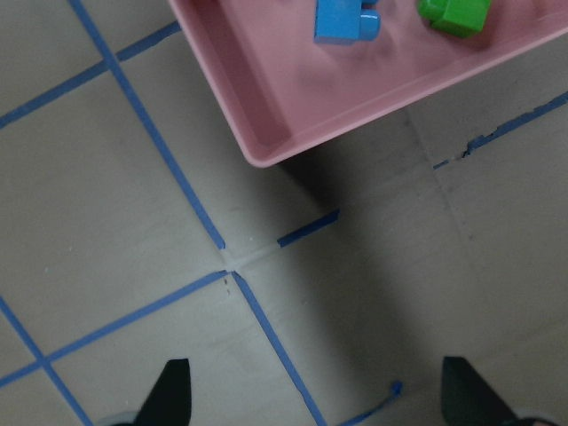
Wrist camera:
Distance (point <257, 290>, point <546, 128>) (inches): 13.8
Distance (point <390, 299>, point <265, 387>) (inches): 6.9
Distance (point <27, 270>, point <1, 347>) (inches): 3.8
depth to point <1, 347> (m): 0.451
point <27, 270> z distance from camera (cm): 43.5
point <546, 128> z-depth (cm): 43.0
